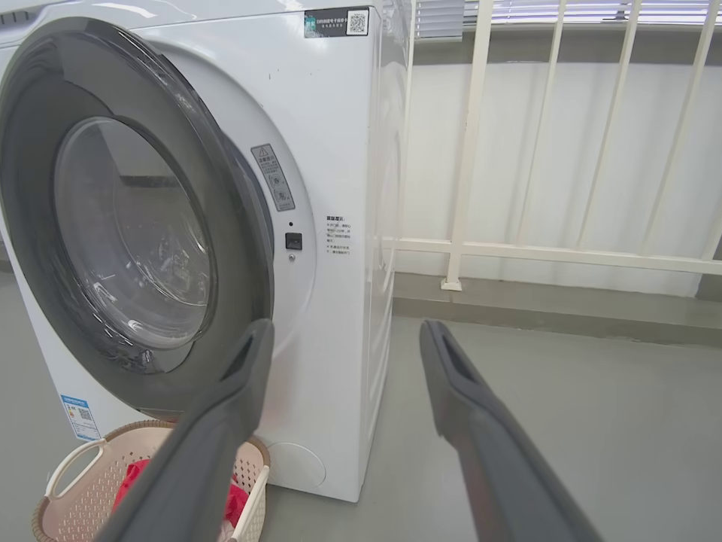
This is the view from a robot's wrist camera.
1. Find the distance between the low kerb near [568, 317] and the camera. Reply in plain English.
Around 46.7 inches.
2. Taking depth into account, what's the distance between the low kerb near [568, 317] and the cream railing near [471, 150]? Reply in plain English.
Approximately 23.4 inches.
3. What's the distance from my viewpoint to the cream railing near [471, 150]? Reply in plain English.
Its depth is about 43.2 inches.
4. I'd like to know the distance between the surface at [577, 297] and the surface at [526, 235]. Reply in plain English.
It's about 11.0 inches.
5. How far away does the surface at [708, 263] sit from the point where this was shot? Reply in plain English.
Its depth is about 46.2 inches.
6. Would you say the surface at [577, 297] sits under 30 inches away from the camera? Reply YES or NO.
NO
